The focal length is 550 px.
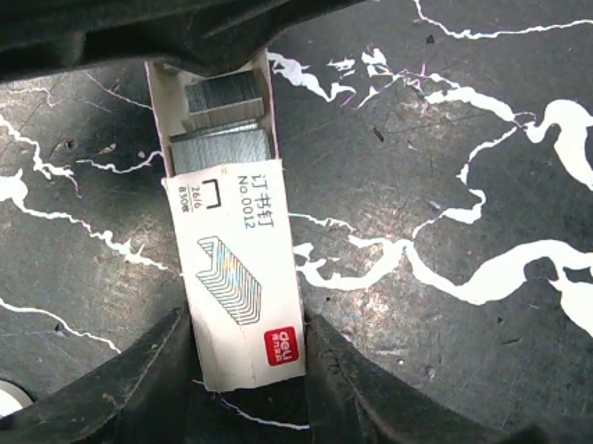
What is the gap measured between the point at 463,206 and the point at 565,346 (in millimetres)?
50

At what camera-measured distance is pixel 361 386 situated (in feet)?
0.300

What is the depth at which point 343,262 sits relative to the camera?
0.505 feet

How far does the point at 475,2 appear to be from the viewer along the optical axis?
0.163m

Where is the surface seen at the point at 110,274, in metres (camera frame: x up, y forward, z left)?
(-0.014, 0.146, 0.051)

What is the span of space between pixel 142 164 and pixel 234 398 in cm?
7.0

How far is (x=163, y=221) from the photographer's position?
5.86 inches

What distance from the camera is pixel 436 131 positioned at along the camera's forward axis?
6.27 inches

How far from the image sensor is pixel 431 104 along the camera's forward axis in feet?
0.523

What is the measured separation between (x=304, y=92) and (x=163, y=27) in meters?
0.065

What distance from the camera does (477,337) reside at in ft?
0.516

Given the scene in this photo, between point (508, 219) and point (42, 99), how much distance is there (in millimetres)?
135

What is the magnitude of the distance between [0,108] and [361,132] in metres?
0.100

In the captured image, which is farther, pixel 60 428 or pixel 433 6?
pixel 433 6

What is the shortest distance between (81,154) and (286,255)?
6.4 centimetres

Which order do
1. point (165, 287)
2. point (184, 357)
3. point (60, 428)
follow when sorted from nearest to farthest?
point (60, 428) → point (184, 357) → point (165, 287)

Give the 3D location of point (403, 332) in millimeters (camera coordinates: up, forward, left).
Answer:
(-31, 155, -30)

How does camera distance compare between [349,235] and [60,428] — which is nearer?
[60,428]

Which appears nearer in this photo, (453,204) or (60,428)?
(60,428)

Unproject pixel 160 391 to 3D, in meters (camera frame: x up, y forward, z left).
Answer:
(-0.030, 0.094, 0.024)

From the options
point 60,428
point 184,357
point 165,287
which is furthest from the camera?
point 165,287

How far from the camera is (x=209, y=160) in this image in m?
0.136

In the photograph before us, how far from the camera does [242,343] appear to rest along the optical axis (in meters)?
0.128
